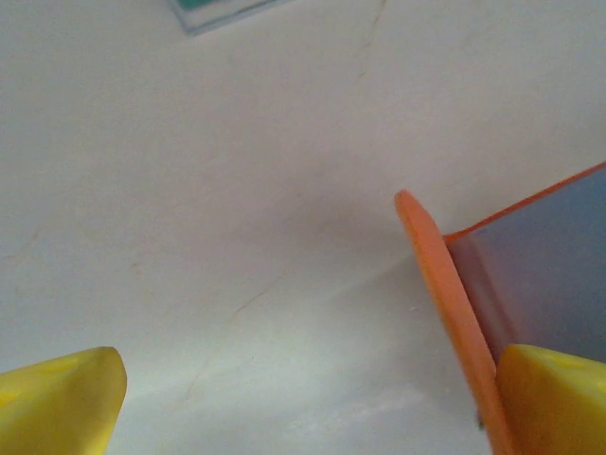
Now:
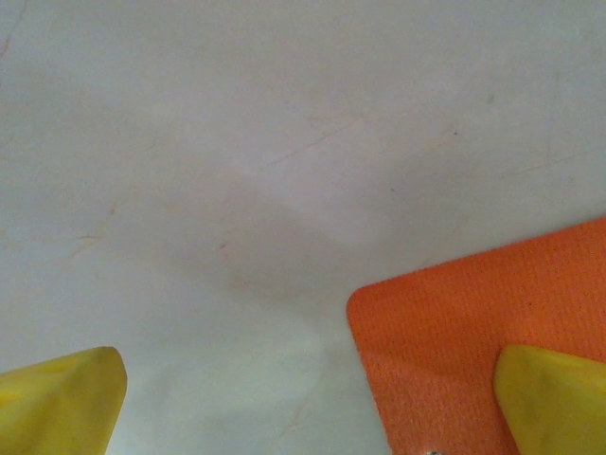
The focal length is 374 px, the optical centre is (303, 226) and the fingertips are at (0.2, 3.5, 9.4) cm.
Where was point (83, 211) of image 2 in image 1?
[5, 235]
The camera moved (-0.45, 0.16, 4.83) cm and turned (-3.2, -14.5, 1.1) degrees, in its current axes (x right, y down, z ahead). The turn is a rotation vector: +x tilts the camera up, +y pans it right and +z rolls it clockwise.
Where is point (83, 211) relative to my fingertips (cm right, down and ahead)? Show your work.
In image 1: (5, 235)
Lens distortion: small
Without the rotation = (5, 235) rotated by (3.2, 14.5, -1.1) degrees = (136, 218)
Disparity in x = 136 − 83 = 53 px
Pixels from centre = 136 − 303 = -167 px
Depth = (focal length × move right − pixels from centre × move ahead) / disparity = (374 × (-0.45) − (-167) × 4.83) / 53 = (-168.3 − (-806.61)) / 53 = 638.31 / 53 = 12.0 cm
Right of the camera = (x − centre x) × depth / focal length = (83 − 303) × 12.0 / 374 = -7.1 cm
Down from the camera = (y − centre y) × depth / focal length = (211 − 226) × 12.0 / 374 = -0.5 cm
From the fingertips = (right, down, depth) − fingertips = (-7.1, -0.5, 12.0) − (0.2, 3.5, 9.4) = (-7.3, -4.0, 2.6) cm
Between the fingers? no
